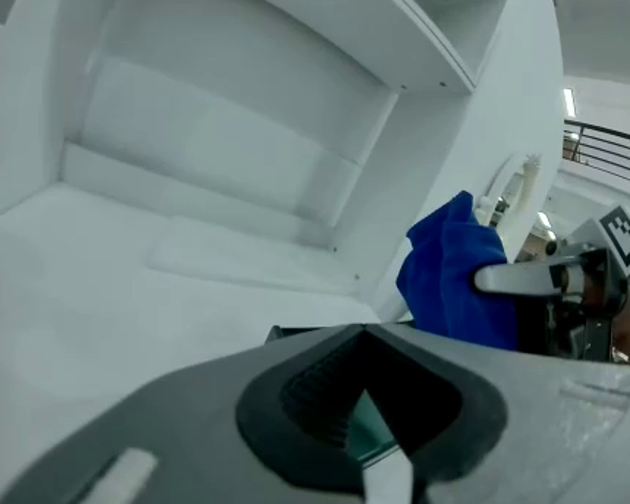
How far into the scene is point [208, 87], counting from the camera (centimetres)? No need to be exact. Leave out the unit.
38
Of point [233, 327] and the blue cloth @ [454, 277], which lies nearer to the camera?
blue cloth @ [454, 277]
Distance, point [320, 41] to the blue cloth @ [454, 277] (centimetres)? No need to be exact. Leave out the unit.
56
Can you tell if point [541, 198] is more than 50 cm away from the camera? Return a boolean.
True
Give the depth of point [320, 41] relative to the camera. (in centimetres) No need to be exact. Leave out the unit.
37
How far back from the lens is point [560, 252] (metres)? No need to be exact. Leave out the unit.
0.15
